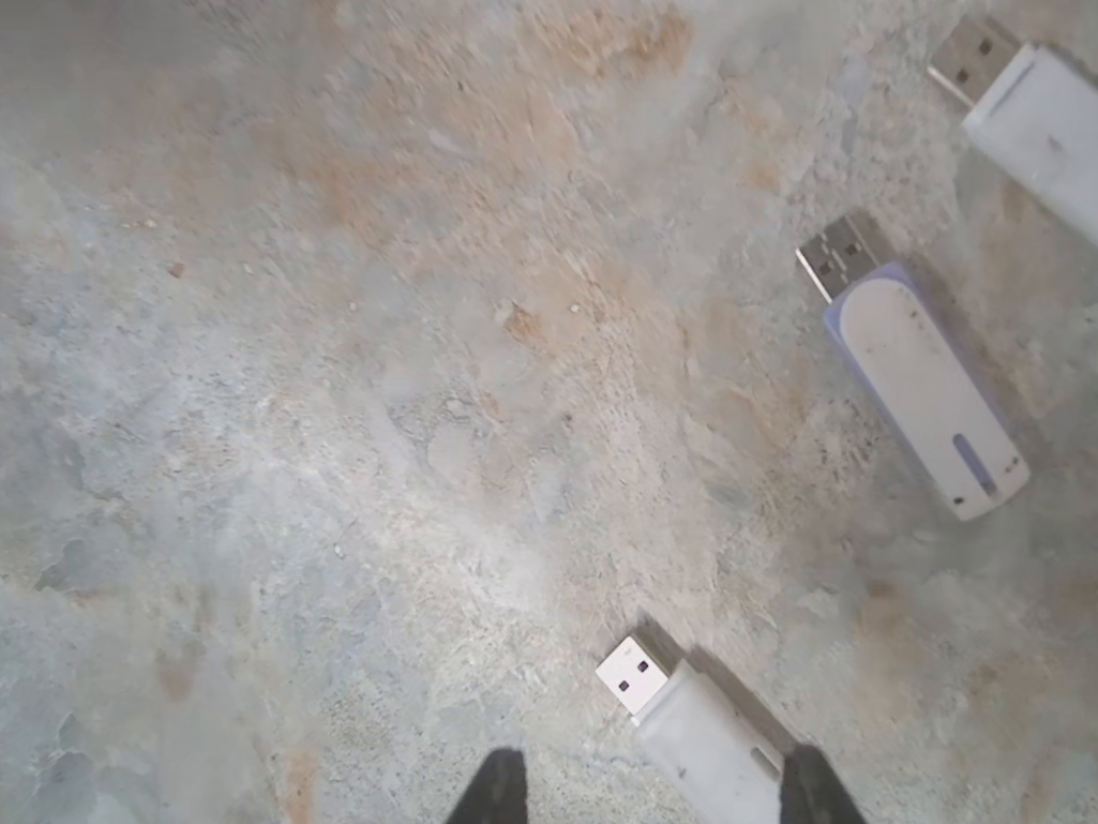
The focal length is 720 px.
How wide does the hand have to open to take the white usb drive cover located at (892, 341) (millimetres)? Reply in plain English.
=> A grasp on the white usb drive cover located at (892, 341) requires a jaw opening of about 17 millimetres.
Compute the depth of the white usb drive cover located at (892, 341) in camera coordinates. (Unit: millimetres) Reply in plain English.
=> The z-distance from the camera to the white usb drive cover located at (892, 341) is 141 millimetres.
